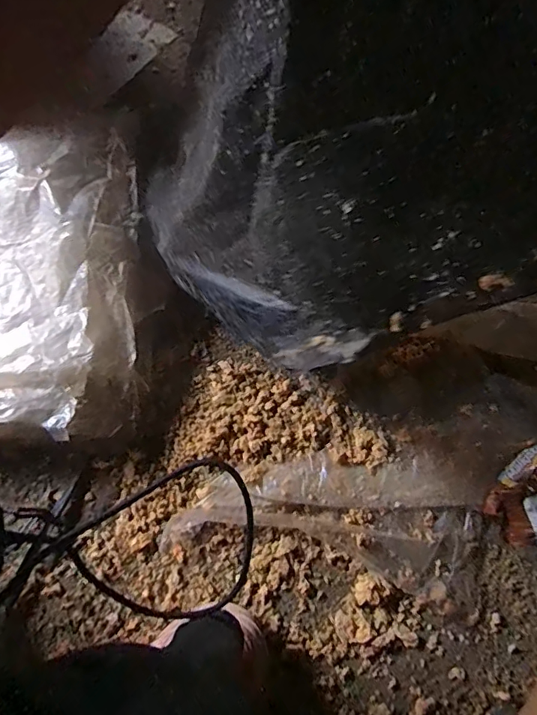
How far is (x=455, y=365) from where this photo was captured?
1.920ft

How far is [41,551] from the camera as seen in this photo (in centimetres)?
57.1

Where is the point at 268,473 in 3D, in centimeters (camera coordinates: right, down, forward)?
(0.0, 13.3, 56.1)

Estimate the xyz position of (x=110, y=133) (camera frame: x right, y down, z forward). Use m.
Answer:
(-0.191, -0.273, 0.601)

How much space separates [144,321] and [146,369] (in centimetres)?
5.9

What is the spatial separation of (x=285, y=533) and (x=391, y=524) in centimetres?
12.0

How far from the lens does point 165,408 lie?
592mm

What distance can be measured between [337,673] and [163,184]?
0.581 meters

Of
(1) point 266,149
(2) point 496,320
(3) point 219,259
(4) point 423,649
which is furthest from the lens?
(2) point 496,320

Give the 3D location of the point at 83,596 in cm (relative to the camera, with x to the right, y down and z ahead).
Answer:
(-20.4, 26.5, 55.9)

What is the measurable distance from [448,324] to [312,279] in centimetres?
29.2

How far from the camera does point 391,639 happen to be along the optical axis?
20.50 inches

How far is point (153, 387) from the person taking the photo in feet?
1.950

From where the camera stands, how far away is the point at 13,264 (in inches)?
23.06

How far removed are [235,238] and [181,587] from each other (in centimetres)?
38.5

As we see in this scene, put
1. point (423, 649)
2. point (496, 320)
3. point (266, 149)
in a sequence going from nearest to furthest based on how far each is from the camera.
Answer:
point (266, 149)
point (423, 649)
point (496, 320)

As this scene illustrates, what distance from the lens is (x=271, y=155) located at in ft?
1.055

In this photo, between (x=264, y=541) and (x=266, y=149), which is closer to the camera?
(x=266, y=149)

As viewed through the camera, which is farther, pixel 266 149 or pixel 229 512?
pixel 229 512

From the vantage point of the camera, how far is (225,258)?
18.13 inches

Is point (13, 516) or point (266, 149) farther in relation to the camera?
point (13, 516)

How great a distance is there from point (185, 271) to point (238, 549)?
31.1cm

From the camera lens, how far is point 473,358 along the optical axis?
0.583 m
